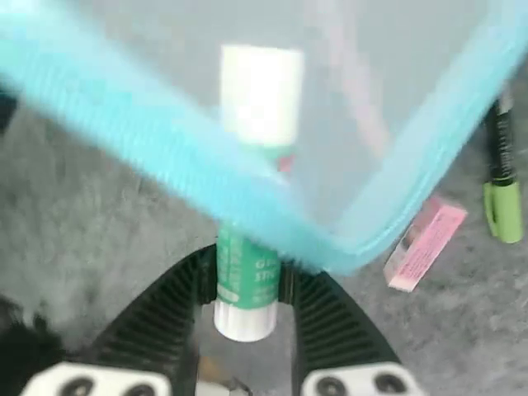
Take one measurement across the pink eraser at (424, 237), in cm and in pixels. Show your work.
Real size ≈ 6.3 cm
Edges: (389, 287), (451, 201)
Size in the image = √((451 − 389)² + (287 − 201)²) = 106 px
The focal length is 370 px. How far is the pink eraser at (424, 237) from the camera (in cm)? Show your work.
Distance = focal length × real size / size in the image = 370 × 6.3 / 106 = 22.0 cm
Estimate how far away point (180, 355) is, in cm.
8.3
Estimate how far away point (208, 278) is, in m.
0.117
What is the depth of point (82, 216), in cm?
22.3
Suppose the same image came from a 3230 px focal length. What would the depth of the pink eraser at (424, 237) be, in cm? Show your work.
Distance = focal length × real size / size in the image = 3230 × 6.3 / 106 = 192.0 cm
